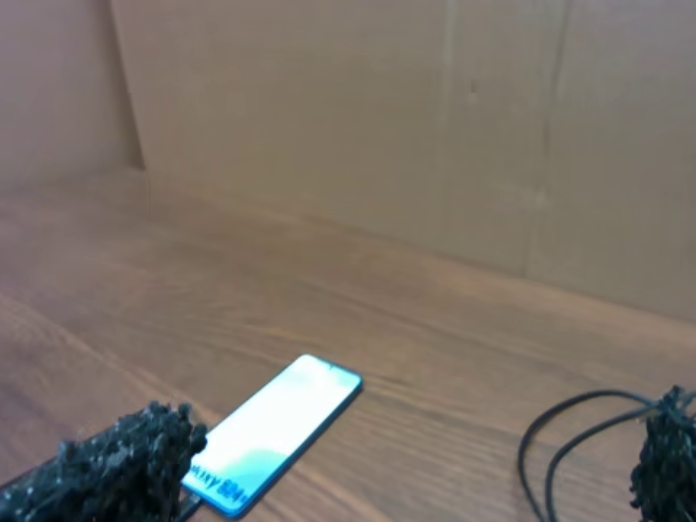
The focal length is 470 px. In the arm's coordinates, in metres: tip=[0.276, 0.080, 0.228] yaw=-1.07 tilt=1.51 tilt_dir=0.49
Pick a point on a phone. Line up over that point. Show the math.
Phone: pixel (261, 437)
Going straight down, the gripper lands: below the image
Error right in the image ≈ -0.115 m
Error up in the image ≈ 0.198 m
Image right, in the arm's axes = (cos(yaw), sin(yaw)) = (cos(-1.07), sin(-1.07)) = (0.480, -0.877)
Image up, in the arm's axes = (-sin(yaw), cos(yaw)) = (0.877, 0.480)
Move = error right × image right + error up × image up = -0.115 × (0.480, -0.877) + 0.198 × (0.877, 0.480) = (0.118, 0.196) m
Goal = tip + move = (0.276, 0.080) + (0.118, 0.196) = (0.394, 0.276) m
Length of the move = √(0.118² + 0.196²) = 0.229 m
Lined up before moving (within 0.02 m)? 0.229 ≥ 0.02, so no
